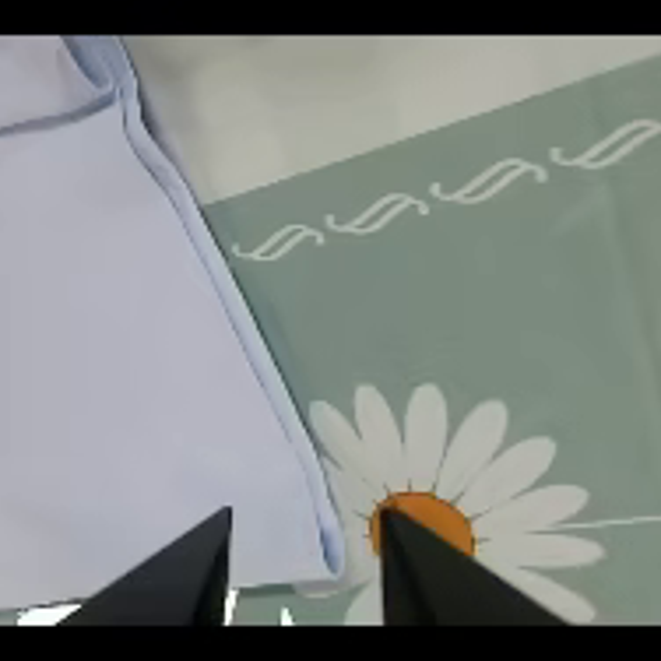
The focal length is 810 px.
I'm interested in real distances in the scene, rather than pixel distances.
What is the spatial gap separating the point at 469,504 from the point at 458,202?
0.11m

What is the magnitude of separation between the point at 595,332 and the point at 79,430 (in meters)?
0.21

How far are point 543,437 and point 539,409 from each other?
0.01 m

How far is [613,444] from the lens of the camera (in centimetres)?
26.9

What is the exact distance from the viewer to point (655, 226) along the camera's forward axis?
0.788 ft

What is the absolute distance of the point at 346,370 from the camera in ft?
0.94

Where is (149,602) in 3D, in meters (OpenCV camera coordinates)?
(-0.031, 0.046, 0.134)

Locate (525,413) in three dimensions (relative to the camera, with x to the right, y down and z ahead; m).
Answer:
(0.066, 0.028, 0.273)

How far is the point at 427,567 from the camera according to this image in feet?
0.51

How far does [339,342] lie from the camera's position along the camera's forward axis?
0.28m

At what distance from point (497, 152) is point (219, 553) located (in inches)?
5.80

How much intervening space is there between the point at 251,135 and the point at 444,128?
6.3cm

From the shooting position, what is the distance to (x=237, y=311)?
29.0 cm

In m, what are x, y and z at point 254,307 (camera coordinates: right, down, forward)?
(-0.027, -0.008, 0.290)

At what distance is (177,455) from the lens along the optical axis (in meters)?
0.32

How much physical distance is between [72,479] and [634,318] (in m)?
0.23

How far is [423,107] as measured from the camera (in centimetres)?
24.9

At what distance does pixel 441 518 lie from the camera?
0.961 ft
